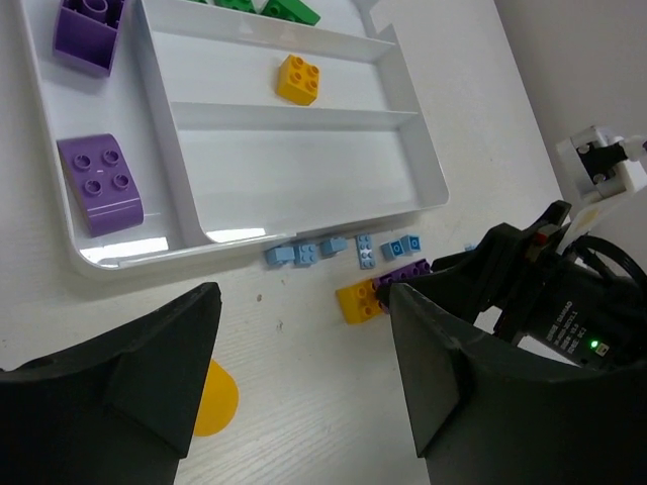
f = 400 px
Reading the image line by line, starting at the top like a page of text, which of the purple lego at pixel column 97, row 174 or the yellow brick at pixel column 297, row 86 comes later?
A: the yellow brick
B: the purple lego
B
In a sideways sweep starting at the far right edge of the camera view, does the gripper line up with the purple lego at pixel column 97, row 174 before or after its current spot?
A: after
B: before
A
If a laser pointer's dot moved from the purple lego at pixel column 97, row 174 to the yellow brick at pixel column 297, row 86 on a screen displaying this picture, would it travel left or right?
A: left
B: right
B
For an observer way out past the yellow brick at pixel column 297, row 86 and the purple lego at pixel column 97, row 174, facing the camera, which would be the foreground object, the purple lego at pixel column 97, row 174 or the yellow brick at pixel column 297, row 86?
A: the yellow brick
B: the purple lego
A
